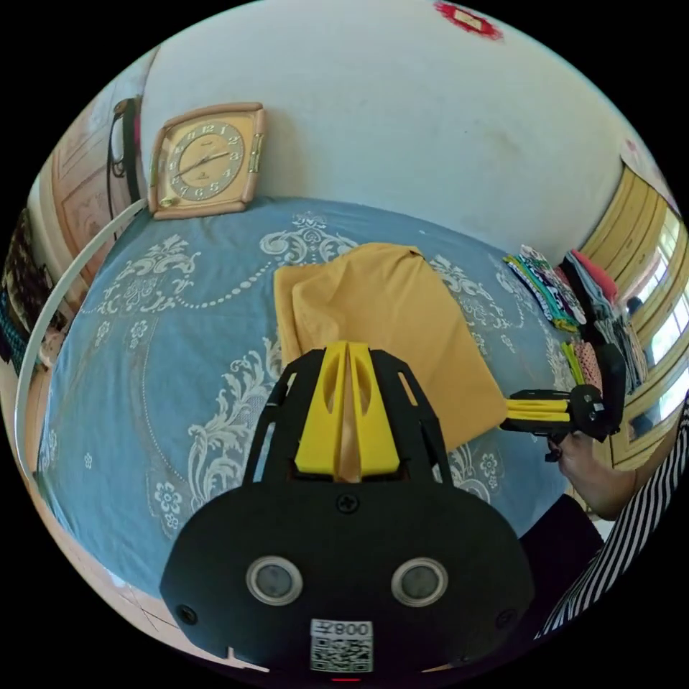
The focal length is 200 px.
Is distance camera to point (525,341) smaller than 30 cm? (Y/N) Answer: N
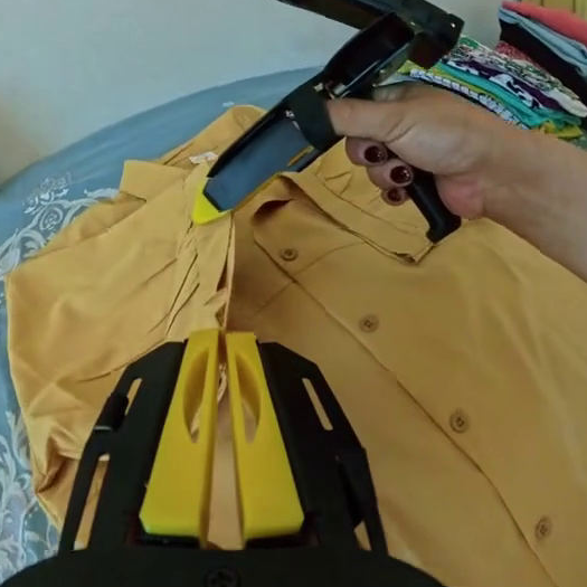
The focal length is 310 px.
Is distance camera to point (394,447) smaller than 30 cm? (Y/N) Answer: Y
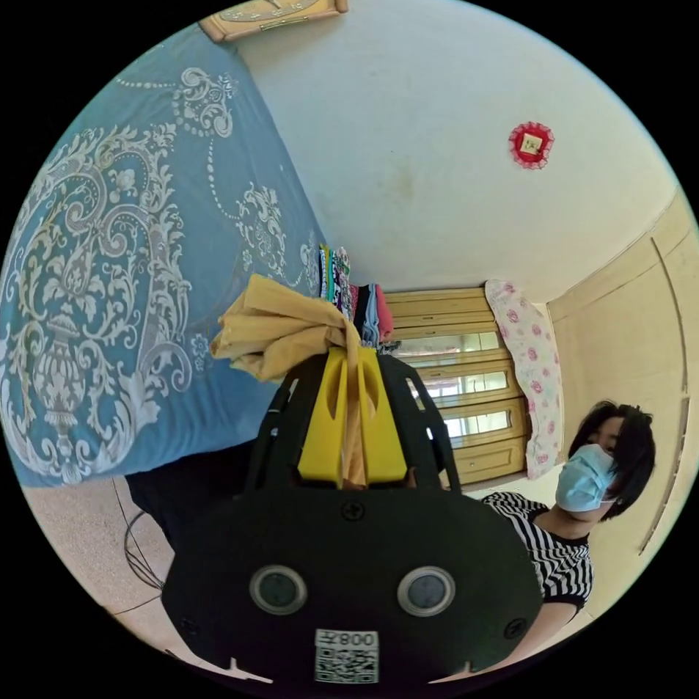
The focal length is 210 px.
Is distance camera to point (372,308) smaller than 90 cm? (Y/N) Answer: N
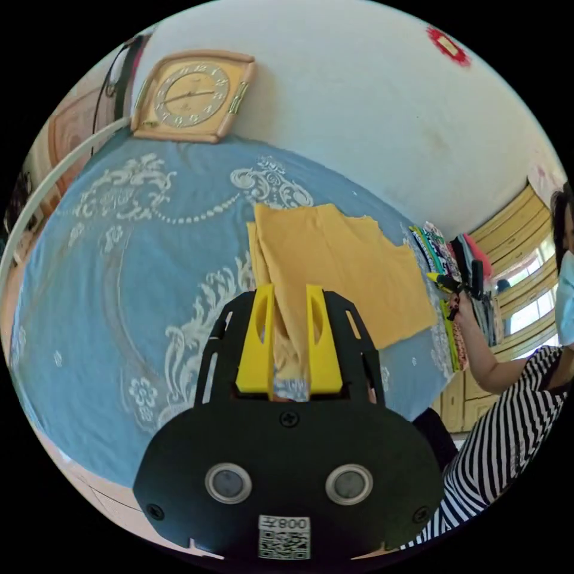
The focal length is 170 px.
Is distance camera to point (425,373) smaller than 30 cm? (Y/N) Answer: N
